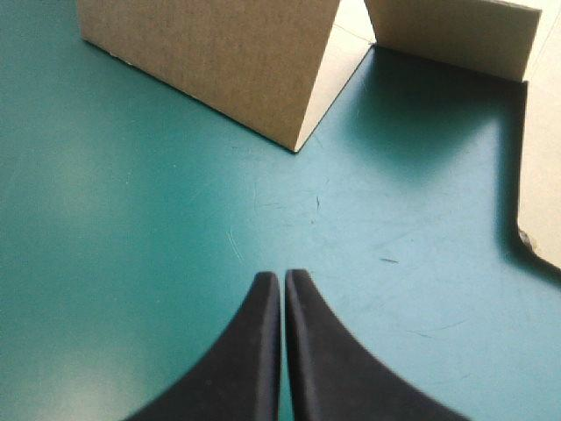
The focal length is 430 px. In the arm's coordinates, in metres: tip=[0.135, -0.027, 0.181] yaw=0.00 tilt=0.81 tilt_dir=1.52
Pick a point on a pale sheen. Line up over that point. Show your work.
Pale sheen: at (77, 405)
Where the gripper would land: (272, 345)
Gap right in the image ≈ -0.094 m
Gap up in the image ≈ -0.024 m
Image right, in the arm's axes = (cos(yaw), sin(yaw)) = (cos(0.00), sin(0.00)) = (1.000, 0.000)
Image up, in the arm's axes = (-sin(yaw), cos(yaw)) = (0.000, 1.000)
Move = gap right × image right + gap up × image up = -0.094 × (1.000, 0.000) + (-0.024) × (0.000, 1.000) = (-0.094, -0.024) m
Goal = tip + move = (0.135, -0.027) + (-0.094, -0.024) = (0.041, -0.051) m
Length of the move = √((-0.094)² + (-0.024)²) = 0.097 m
Lined up before the move (within 0.02 m)? 0.097 ≥ 0.02, so no
